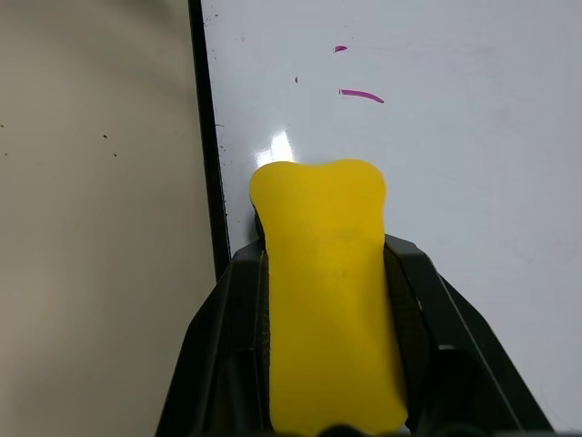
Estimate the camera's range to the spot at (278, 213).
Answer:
approx. 9.2 cm
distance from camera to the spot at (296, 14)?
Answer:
approx. 14.8 cm
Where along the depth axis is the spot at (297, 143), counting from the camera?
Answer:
approx. 12.6 cm
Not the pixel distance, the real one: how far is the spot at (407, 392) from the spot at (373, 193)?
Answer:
approx. 4.9 cm
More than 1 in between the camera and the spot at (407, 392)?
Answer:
yes
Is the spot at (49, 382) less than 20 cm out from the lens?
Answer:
yes
